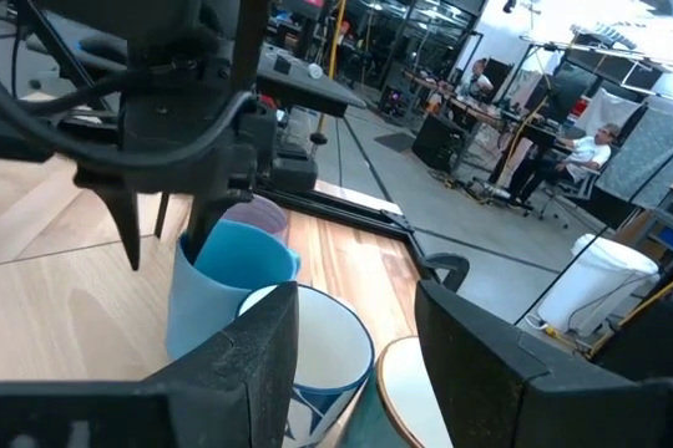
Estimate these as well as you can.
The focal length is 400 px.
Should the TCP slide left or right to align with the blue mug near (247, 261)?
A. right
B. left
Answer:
B. left
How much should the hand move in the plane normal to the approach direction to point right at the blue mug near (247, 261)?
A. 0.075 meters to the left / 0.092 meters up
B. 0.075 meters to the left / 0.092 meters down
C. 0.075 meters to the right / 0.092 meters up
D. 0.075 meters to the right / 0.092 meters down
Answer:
B. 0.075 meters to the left / 0.092 meters down
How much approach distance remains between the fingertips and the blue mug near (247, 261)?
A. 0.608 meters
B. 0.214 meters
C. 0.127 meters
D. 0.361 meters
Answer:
B. 0.214 meters
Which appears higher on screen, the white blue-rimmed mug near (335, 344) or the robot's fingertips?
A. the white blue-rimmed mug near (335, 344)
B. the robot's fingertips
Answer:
B. the robot's fingertips
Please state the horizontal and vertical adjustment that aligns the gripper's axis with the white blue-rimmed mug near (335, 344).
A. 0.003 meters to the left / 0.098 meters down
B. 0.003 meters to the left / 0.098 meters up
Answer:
A. 0.003 meters to the left / 0.098 meters down
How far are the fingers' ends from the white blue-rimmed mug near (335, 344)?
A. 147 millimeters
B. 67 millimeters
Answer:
A. 147 millimeters
